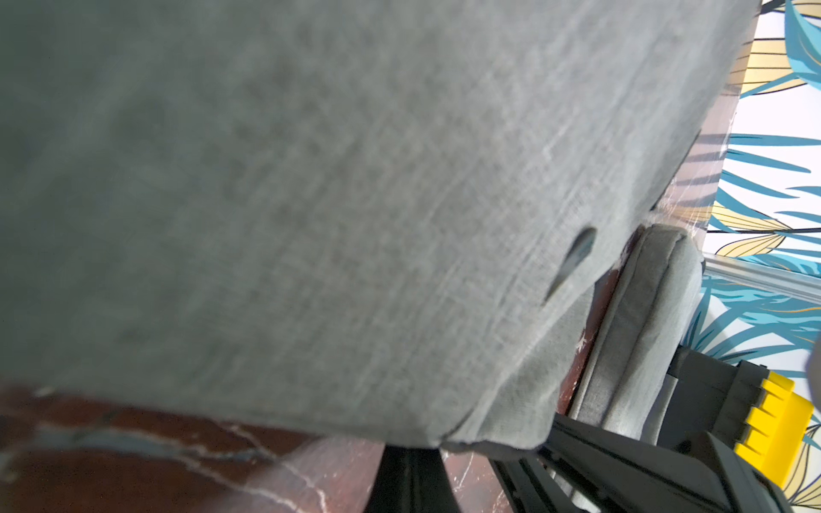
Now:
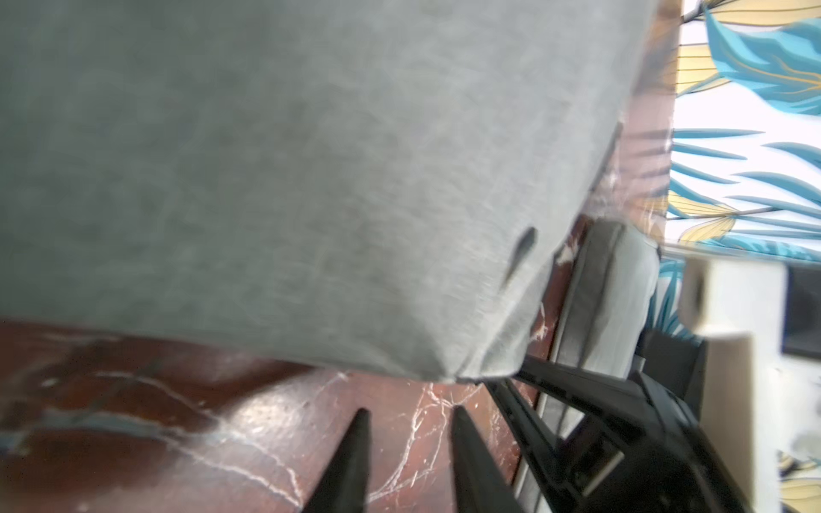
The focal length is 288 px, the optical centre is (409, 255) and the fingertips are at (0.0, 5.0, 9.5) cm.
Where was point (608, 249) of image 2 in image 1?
[664, 259]
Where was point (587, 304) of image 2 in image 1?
[634, 318]
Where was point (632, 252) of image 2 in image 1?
[689, 264]
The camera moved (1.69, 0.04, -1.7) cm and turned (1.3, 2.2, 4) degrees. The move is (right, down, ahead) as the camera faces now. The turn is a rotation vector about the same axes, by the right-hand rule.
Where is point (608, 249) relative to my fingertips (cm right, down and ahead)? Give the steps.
Same point in image 1: (664, 259)
Lens distortion: small
Corrected for the turn = (664, 259) rotated by (-1.3, -2.2, -4) degrees = (645, 248)
Shift in x = 645 − 608 = 37 px
Pixels from centre = 645 − 409 = 236 px
Depth = (focal length × move right − pixels from centre × move ahead) / shift = (288 × 1.69 − 236 × (-1.7)) / 37 = (486.72 − (-401.2)) / 37 = 887.92 / 37 = 24.0 cm
Right of the camera = (x − centre x) × depth / focal length = (608 − 409) × 24.0 / 288 = 16.6 cm
Down from the camera = (y − centre y) × depth / focal length = (249 − 255) × 24.0 / 288 = -0.5 cm
From the fingertips = (right, down, depth) − fingertips = (16.6, -0.5, 24.0) − (0.0, 5.0, 9.5) = (16.6, -5.5, 14.5) cm
Would the fingertips close on that exact spot? no
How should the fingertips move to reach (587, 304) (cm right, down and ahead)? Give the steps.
Same point in image 1: (634, 318)
Lens distortion: small
Corrected for the turn = (634, 318) rotated by (-1.3, -2.2, -4) degrees = (622, 308)
Shift in x = 622 − 587 = 35 px
Pixels from centre = 622 − 409 = 213 px
Depth = (focal length × move right − pixels from centre × move ahead) / shift = (288 × 1.69 − 213 × (-1.7)) / 35 = (486.72 − (-362.1)) / 35 = 848.82 / 35 = 24.3 cm
Right of the camera ≈ 15.1 cm
Down from the camera ≈ 3.9 cm
From the fingertips = (right, down, depth) − fingertips = (15.1, 3.9, 24.3) − (0.0, 5.0, 9.5) = (15.1, -1.1, 14.8) cm
Would the fingertips close on that exact spot? no
